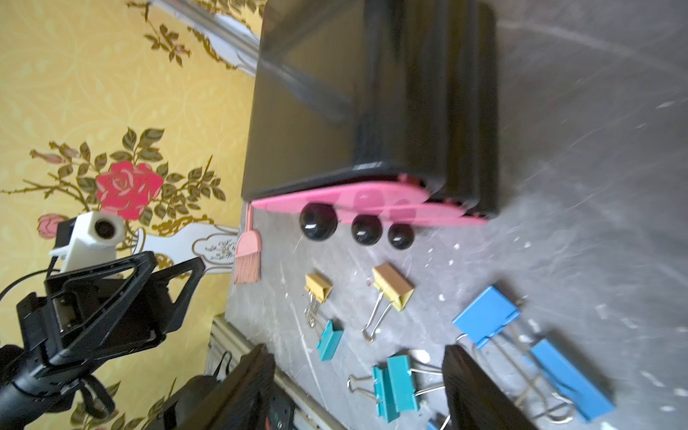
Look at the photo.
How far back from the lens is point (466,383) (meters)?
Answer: approximately 0.072 meters
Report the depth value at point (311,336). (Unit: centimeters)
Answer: approximately 40.9 centimeters
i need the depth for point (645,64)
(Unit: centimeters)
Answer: approximately 18.6 centimeters
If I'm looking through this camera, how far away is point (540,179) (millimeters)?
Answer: approximately 223 millimeters
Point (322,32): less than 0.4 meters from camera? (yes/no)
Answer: yes
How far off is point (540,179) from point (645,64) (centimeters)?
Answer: approximately 10.4 centimeters
